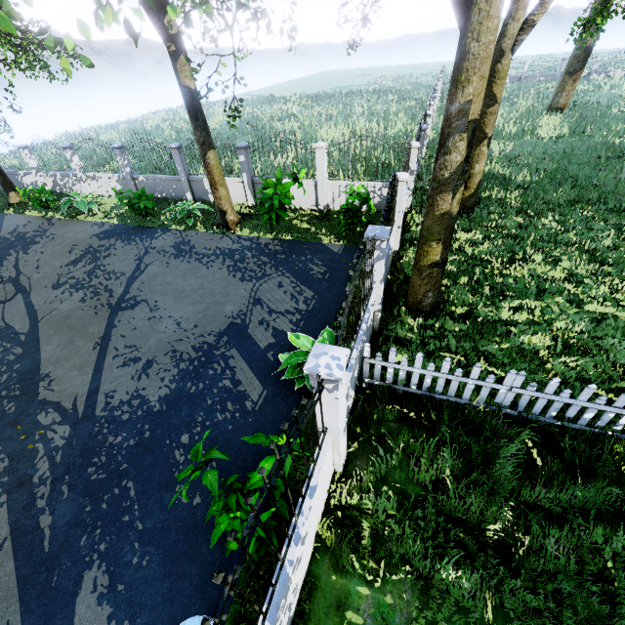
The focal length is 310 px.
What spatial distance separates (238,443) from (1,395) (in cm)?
563

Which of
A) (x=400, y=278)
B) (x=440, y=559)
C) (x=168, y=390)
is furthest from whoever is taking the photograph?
(x=400, y=278)

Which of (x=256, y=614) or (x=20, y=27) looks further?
(x=20, y=27)

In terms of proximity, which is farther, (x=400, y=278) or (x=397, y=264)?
(x=397, y=264)

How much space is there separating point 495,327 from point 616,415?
2413 mm

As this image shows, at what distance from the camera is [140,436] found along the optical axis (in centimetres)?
582

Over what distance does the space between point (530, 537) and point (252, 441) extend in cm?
395

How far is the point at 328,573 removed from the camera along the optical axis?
163 inches

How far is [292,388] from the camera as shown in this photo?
639 centimetres

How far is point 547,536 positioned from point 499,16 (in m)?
7.26

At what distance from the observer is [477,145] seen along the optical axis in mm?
9305

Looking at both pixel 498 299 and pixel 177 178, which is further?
pixel 177 178

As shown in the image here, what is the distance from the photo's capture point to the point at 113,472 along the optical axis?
5.34 meters

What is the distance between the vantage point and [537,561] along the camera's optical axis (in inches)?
160

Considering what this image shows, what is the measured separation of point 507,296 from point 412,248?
114 inches

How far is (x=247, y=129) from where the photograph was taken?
24.5 meters

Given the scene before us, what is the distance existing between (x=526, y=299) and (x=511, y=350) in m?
1.76

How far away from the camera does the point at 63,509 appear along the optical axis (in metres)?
4.95

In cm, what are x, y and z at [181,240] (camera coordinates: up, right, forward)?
(277, -506, 1205)

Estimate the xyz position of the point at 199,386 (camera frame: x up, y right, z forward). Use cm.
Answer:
(-156, -238, 661)

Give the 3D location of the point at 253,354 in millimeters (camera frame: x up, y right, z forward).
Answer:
(-956, -1361, 7199)

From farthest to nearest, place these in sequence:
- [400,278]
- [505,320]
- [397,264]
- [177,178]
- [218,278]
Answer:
[177,178] → [218,278] → [397,264] → [400,278] → [505,320]

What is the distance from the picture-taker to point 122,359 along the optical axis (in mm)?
7375
